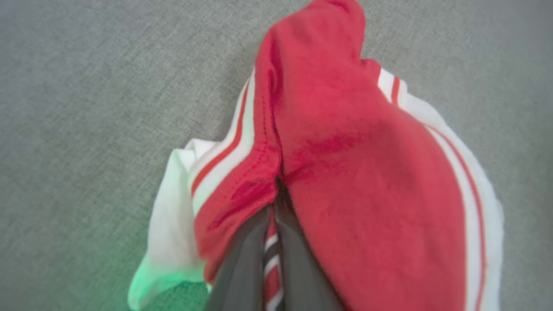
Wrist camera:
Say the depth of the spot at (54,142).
Depth: 9.2 centimeters.

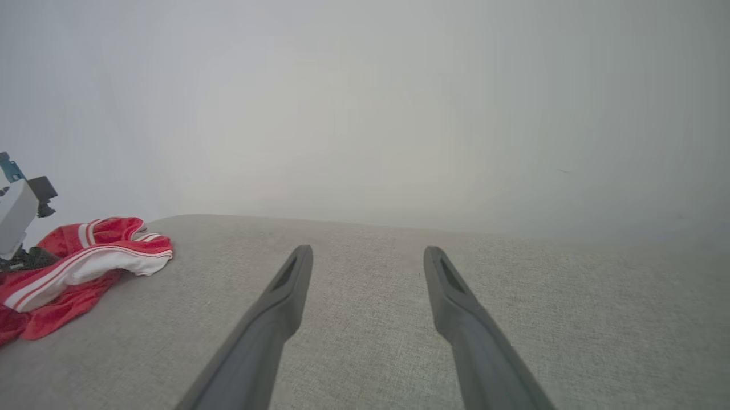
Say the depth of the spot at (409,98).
Depth: 40.8 centimeters.

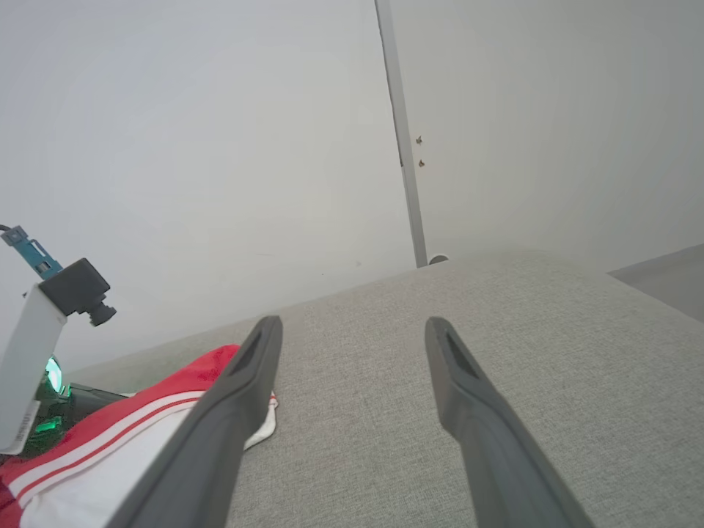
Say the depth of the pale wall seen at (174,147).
Depth: 47.9 centimeters.

